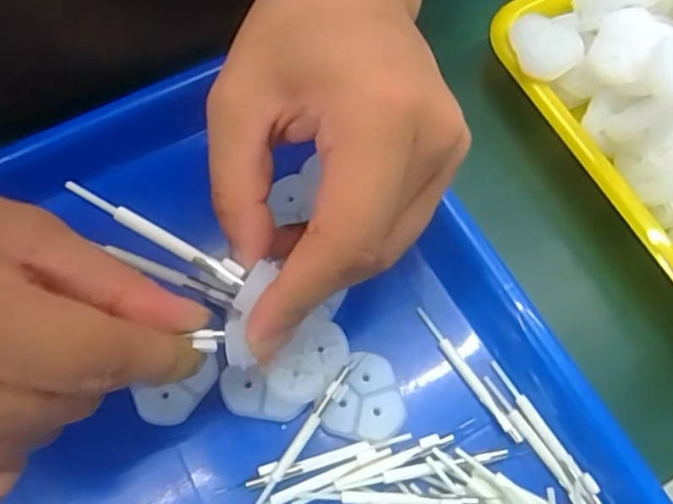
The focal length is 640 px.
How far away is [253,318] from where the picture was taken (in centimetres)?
20.3

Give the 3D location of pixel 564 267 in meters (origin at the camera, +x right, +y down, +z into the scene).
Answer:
(0.114, 0.008, 0.319)

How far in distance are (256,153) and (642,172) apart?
7.57 inches

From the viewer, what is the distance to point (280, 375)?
262 mm

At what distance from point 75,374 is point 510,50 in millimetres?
254

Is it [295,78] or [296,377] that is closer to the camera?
[295,78]

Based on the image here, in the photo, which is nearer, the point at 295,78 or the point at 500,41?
the point at 295,78

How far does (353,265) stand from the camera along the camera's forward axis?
0.615 feet

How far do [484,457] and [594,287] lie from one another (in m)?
0.106

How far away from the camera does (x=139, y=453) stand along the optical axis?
27.3cm

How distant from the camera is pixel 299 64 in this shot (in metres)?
0.202

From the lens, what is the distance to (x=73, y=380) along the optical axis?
172 millimetres

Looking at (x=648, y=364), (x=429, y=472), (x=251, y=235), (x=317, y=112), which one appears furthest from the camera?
(x=648, y=364)

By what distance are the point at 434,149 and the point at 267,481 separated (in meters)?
0.147

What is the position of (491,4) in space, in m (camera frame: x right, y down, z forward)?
(0.095, -0.152, 0.391)

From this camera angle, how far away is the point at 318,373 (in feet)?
0.857

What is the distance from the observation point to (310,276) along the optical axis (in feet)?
0.630

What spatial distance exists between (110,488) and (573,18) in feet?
1.022

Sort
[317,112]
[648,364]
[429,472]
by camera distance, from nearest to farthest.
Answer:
[317,112]
[429,472]
[648,364]

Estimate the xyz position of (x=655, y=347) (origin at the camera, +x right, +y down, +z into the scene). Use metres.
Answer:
(0.148, 0.044, 0.294)

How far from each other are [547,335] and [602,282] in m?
0.066

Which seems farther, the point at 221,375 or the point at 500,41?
the point at 500,41

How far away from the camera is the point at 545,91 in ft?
1.028
